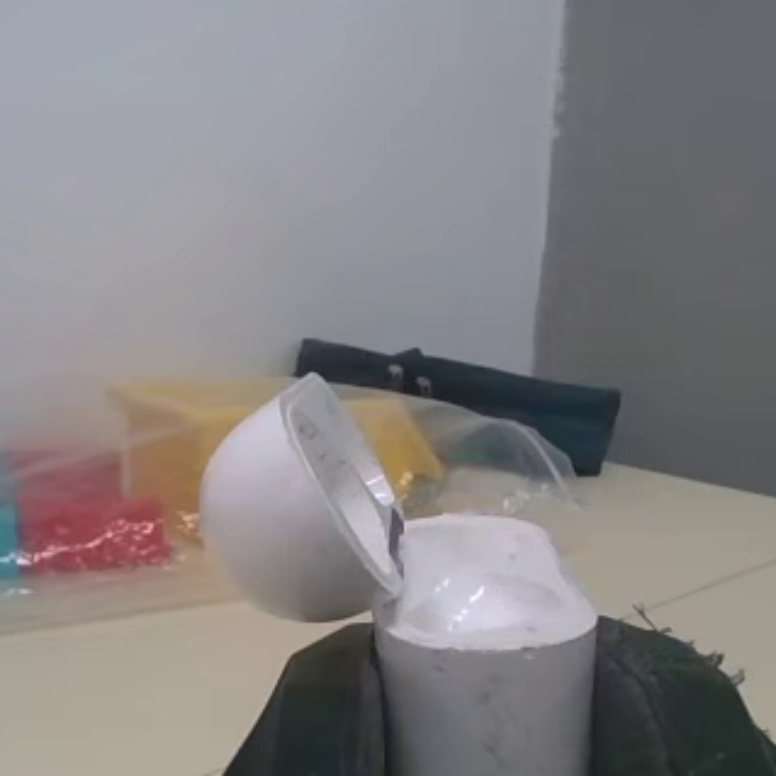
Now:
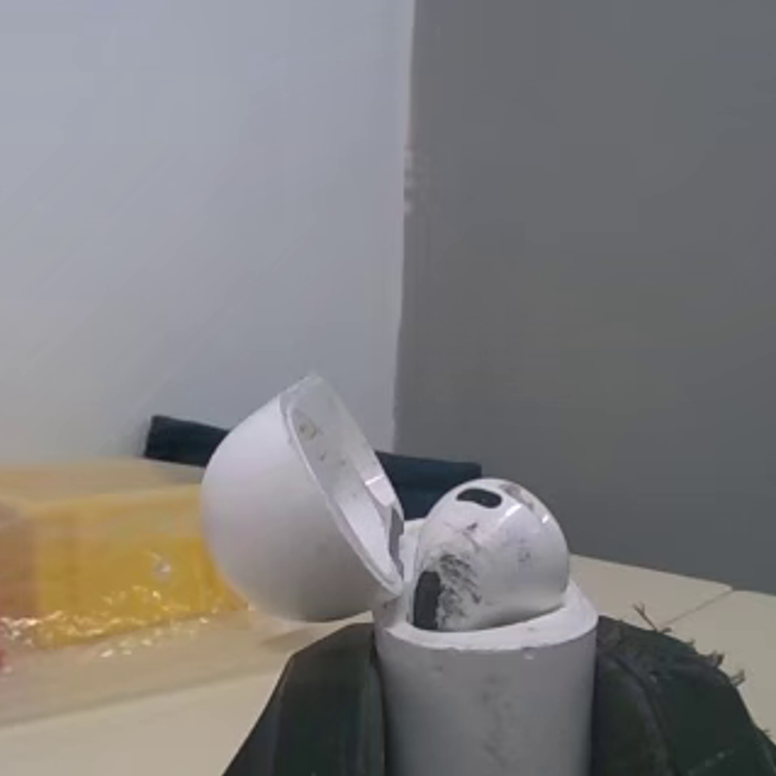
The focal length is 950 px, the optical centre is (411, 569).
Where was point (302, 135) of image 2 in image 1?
[457, 53]
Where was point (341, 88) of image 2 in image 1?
[497, 4]
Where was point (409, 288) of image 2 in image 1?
[557, 209]
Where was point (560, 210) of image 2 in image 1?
[717, 128]
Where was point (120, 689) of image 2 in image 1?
hidden
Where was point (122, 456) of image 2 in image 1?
[276, 373]
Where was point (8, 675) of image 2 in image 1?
[183, 562]
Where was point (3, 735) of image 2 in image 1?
[180, 614]
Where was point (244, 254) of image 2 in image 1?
[396, 175]
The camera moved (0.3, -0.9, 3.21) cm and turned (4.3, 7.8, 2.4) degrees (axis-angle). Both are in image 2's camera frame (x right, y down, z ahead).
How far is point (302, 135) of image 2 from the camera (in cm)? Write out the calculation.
In image 1: (457, 53)
Lens distortion: small
Without the rotation = (457, 53) rotated by (-4.3, -7.8, -2.4) degrees = (309, 141)
Parallax in x = 309 - 302 = 7 px, too small to triangulate
Depth by eye ~ 84.5 cm
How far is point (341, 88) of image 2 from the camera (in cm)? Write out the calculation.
In image 1: (497, 4)
Lens distortion: small
Without the rotation = (497, 4) rotated by (-4.3, -7.8, -2.4) degrees = (345, 97)
Parallax in y = 97 - 88 = 9 px, too small to triangulate
Depth by eye ~ 87.2 cm
